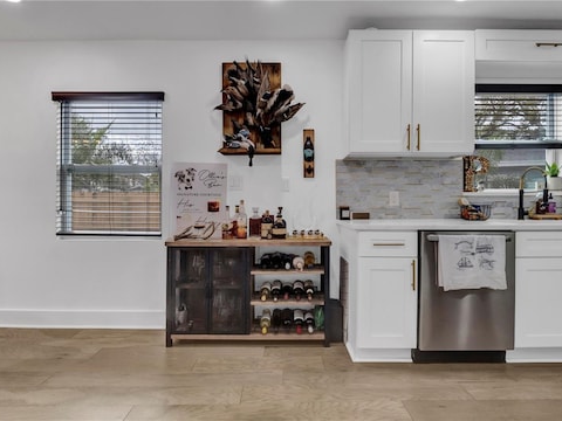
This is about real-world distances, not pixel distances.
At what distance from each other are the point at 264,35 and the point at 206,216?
144 centimetres

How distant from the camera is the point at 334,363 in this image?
2.55 metres

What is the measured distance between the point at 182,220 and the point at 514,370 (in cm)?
240

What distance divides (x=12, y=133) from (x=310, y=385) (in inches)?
117

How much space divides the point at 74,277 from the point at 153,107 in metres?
1.50

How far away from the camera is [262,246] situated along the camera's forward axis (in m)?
2.92

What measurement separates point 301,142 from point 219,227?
0.91 m

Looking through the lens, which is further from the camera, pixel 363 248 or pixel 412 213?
pixel 412 213

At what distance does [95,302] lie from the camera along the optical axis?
10.9 feet

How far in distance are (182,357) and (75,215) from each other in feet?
5.06

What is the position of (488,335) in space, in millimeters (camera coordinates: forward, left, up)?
(2514, -1275, -764)

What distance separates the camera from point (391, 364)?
2.55m

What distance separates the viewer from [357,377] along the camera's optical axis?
2353 mm

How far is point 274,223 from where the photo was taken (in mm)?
2990

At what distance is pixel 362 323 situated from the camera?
255 centimetres

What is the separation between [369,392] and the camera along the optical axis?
216cm

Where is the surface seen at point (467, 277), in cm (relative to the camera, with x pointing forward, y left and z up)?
(246, -112, -40)

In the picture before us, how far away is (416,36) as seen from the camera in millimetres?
2781

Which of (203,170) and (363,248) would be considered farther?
(203,170)

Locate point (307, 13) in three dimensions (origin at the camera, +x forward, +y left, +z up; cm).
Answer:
(280, -18, 134)

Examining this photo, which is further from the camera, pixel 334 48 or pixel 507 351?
pixel 334 48
